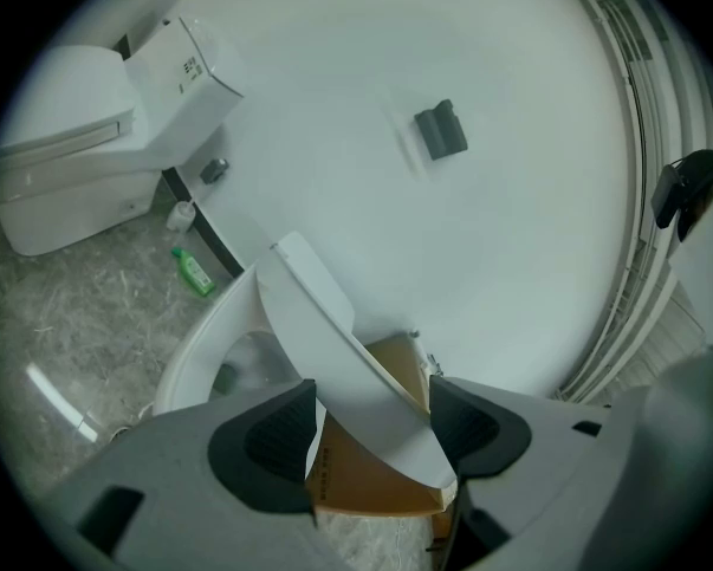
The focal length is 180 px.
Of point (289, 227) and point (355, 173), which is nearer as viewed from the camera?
point (355, 173)

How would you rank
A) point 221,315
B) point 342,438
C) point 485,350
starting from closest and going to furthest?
point 221,315, point 342,438, point 485,350

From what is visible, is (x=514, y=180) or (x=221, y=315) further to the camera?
(x=514, y=180)

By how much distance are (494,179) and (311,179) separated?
692mm

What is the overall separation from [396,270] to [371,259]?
0.390ft

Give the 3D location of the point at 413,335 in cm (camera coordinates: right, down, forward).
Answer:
(28.2, 24.9, 84.2)

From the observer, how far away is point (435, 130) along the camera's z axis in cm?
41.6

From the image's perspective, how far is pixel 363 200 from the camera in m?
0.620

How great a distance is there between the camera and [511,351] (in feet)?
3.368

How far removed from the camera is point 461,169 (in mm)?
524

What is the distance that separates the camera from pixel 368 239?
2.285 ft

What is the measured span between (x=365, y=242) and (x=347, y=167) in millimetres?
290

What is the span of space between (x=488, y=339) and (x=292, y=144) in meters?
1.447

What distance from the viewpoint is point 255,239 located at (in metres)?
0.722

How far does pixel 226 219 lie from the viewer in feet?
2.220

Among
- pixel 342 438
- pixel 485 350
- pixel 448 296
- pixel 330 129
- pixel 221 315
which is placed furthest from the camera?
pixel 485 350

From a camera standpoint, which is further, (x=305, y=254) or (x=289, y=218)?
(x=289, y=218)

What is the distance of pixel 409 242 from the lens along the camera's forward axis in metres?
0.690

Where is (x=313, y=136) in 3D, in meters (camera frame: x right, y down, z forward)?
(-0.153, -0.509, 0.509)

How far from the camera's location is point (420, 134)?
482 millimetres

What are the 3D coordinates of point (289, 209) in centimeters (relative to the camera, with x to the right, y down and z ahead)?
(-26.3, -29.3, 65.1)

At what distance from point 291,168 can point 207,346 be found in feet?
2.034

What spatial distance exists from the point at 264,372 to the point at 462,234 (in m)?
0.881
